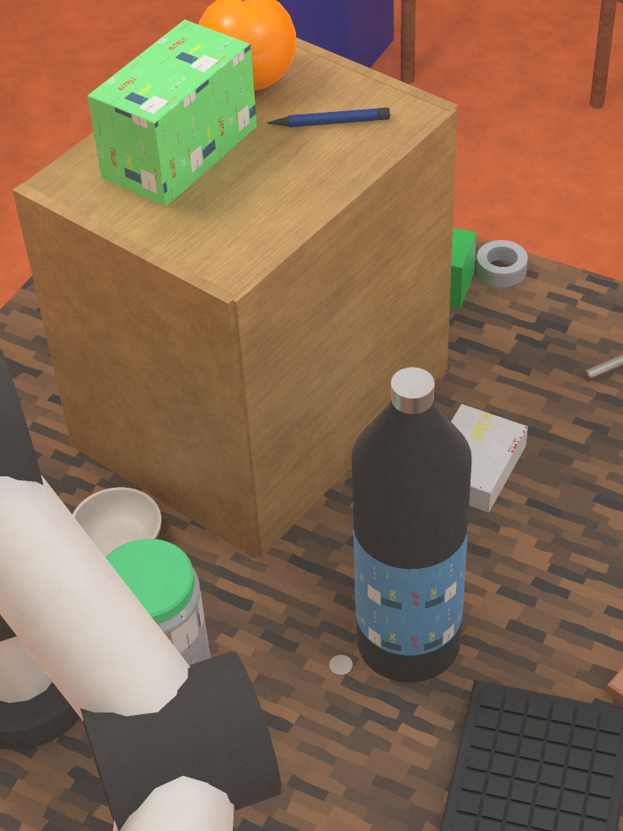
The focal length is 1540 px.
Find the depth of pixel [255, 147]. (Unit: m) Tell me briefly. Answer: Around 1.26 m.
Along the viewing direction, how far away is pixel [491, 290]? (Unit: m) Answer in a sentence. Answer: I'd estimate 1.58 m.
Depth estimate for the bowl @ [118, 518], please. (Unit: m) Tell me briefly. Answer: Estimated at 1.39 m.
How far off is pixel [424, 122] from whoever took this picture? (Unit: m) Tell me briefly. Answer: 1.27 m, roughly.
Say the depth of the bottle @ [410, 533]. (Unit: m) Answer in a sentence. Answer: I'd say 1.12 m.
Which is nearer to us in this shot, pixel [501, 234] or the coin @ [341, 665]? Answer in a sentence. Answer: The coin @ [341, 665] is the nearer one.
